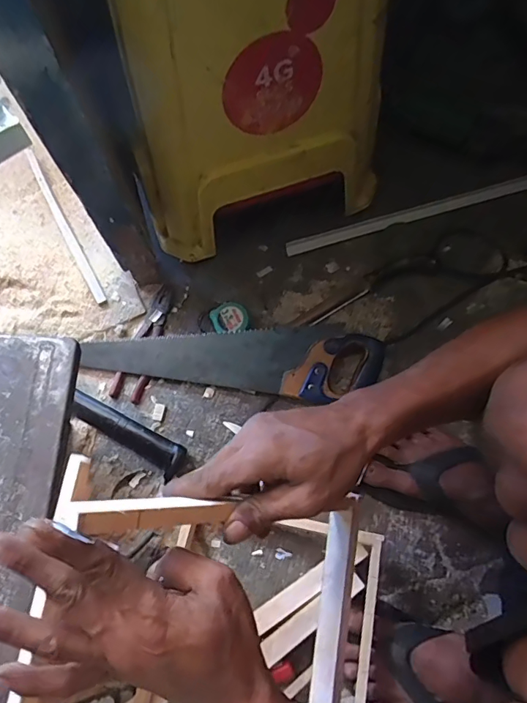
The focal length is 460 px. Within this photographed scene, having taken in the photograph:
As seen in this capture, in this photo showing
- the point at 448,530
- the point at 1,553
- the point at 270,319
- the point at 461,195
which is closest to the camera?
the point at 1,553

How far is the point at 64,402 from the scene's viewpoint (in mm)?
446

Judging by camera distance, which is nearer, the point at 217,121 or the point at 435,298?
the point at 217,121

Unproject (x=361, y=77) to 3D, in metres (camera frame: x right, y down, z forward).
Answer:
(0.115, -0.322, 0.564)

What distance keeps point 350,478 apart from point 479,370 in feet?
0.428

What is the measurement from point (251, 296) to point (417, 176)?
0.332 meters

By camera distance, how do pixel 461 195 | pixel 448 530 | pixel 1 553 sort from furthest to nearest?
pixel 461 195, pixel 448 530, pixel 1 553

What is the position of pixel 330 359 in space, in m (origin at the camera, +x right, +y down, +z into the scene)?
(0.096, 0.013, 0.672)

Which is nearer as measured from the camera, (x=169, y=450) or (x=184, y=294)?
(x=169, y=450)

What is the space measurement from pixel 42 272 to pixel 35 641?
0.610 metres

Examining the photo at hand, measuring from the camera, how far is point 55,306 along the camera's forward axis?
0.721 metres

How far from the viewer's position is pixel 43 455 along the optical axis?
42.7cm

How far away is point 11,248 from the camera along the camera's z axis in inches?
29.51

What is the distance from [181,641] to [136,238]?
0.511m

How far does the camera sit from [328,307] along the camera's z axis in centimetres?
74.2

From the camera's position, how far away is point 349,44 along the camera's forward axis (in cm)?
51.4

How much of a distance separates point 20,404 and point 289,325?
1.349 feet

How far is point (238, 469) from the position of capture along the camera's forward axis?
1.020 feet

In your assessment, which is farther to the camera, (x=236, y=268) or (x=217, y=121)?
(x=236, y=268)

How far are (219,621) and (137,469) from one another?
0.418 metres

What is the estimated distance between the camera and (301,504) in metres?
0.308

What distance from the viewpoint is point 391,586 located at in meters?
0.607

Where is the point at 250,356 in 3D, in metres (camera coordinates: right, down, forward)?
(-0.019, 0.009, 0.690)
